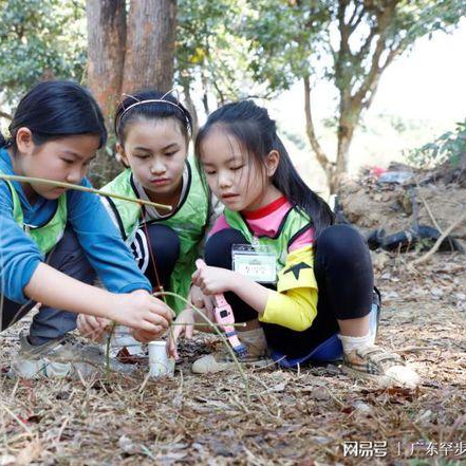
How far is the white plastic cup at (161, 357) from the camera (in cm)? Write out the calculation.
Edges: (161, 340), (161, 378)
Physical size: about 9.9 cm
Size in the image = 378 - 340 = 38 px
Focal length: about 660 px
Distance = focal length * physical size / size in the image = 660 * 9.9 / 38 = 171.9 cm
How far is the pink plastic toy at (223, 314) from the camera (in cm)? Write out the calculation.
Edges: (202, 260), (236, 356)
Physical size: about 28.5 cm
Size in the image = sqrt((236 - 202)^2 + (356 - 260)^2) = 102 px
Distance = focal length * physical size / size in the image = 660 * 28.5 / 102 = 184.4 cm
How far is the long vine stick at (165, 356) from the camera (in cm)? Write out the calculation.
Edges: (106, 338), (244, 347)
Physical size: about 33.5 cm
Size in the image = sqrt((244 - 106)^2 + (347 - 338)^2) = 138 px
Distance = focal length * physical size / size in the image = 660 * 33.5 / 138 = 160.2 cm
